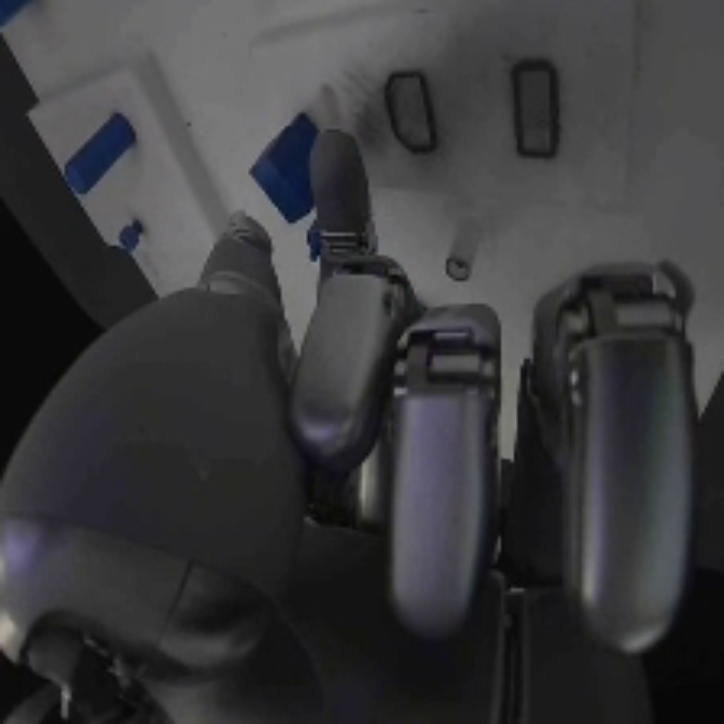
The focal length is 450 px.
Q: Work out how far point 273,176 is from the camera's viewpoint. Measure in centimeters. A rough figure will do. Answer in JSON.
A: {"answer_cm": 14}
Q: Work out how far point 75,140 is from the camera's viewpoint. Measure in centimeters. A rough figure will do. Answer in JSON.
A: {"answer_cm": 22}
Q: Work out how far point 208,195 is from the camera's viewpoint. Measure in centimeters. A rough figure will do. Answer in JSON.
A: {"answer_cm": 22}
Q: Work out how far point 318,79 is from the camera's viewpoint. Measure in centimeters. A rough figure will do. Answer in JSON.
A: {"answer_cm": 13}
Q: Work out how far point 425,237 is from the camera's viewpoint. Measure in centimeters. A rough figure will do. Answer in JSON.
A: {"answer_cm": 18}
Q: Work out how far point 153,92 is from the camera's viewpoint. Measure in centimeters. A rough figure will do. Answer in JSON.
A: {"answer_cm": 17}
